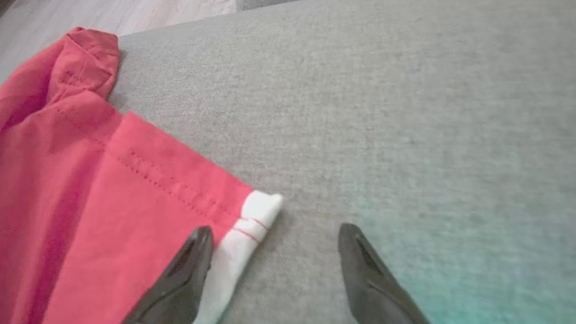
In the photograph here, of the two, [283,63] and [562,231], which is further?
[283,63]

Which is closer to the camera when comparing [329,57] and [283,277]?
[283,277]

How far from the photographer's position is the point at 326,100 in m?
0.13

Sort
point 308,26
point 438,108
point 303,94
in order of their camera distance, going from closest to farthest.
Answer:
point 438,108 < point 303,94 < point 308,26

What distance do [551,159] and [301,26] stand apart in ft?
0.42

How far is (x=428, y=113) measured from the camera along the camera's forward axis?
0.382 ft

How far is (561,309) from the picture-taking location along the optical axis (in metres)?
0.07

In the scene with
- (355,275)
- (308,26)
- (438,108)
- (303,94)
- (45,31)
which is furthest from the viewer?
(45,31)

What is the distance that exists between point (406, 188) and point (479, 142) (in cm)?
2.8

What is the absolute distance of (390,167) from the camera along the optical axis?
0.350 ft

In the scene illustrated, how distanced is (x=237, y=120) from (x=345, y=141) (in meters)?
0.05

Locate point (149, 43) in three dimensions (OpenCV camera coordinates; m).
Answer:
(-0.092, -0.078, 0.214)

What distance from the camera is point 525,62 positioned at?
0.12 m

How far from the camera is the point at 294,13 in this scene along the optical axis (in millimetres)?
188

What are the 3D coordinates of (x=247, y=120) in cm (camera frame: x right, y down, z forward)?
(-1.8, -1.8, 13.9)

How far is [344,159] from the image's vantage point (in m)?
0.11

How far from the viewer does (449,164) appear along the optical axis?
0.10 m

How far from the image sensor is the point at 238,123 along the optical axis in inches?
5.48

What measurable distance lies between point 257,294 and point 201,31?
6.77 inches

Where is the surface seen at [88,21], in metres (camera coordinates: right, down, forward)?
(-0.786, -0.555, 1.255)

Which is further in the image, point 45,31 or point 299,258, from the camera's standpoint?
point 45,31

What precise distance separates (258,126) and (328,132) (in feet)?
0.10

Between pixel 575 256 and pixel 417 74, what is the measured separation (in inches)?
3.20
